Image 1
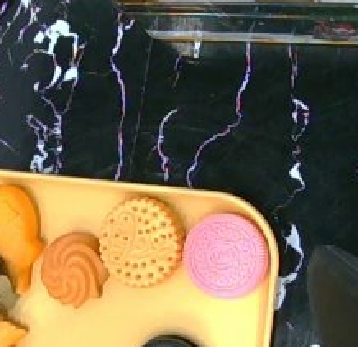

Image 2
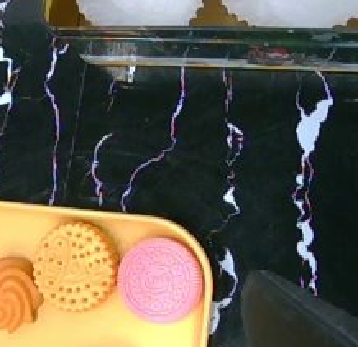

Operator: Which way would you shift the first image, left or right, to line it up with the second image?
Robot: left
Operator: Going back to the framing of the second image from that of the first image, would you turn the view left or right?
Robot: right
